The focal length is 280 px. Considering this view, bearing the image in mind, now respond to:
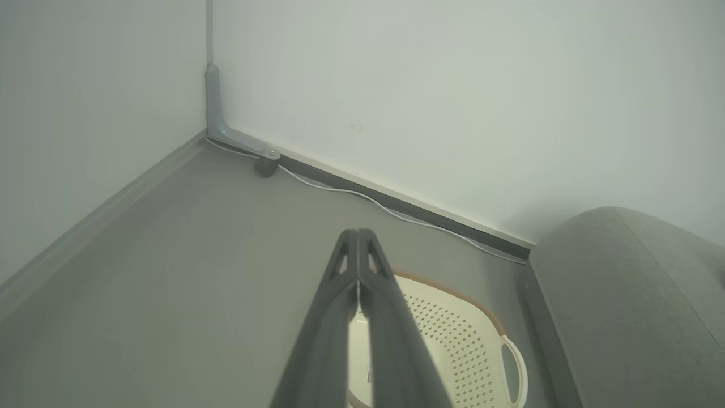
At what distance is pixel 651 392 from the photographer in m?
0.374

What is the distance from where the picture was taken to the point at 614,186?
710 millimetres

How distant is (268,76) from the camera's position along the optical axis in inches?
27.03

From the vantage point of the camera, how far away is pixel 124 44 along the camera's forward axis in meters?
0.427

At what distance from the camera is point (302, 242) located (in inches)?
26.38

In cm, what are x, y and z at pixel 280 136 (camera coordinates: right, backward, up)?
(-24.2, -79.5, 22.9)

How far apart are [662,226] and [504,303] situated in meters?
0.378

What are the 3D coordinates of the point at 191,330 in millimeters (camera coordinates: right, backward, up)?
(-296, -462, -197)

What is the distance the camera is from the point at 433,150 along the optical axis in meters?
0.740

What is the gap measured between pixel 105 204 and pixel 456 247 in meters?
0.863

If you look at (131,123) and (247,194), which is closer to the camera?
(131,123)

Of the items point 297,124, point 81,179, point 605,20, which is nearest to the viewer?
point 81,179

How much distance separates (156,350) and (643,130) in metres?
1.076

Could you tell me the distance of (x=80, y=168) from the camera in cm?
43.5

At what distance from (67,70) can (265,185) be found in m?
0.454

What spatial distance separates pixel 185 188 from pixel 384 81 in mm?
552

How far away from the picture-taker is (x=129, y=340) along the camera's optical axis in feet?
1.387

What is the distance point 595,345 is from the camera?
1.582 ft

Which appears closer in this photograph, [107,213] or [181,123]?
[107,213]

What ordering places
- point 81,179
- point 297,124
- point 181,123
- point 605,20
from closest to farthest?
point 81,179 < point 605,20 < point 181,123 < point 297,124

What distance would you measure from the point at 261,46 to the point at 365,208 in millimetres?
493

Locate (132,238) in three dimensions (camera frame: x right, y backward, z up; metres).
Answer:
(-0.471, -0.543, -0.047)
